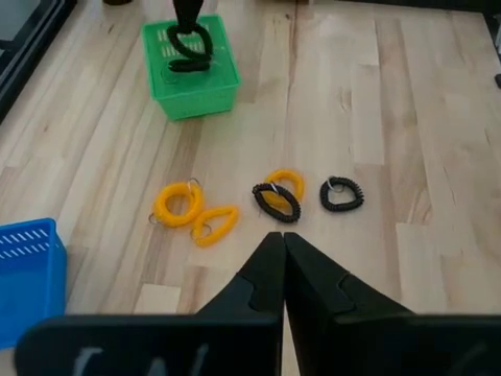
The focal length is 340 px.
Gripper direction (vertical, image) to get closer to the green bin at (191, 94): up.
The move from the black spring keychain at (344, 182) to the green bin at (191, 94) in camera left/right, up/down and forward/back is 0.190 m to the left, 0.110 m up and 0.006 m forward.
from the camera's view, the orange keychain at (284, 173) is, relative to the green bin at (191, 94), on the right.
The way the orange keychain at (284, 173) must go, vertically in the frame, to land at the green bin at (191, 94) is up.
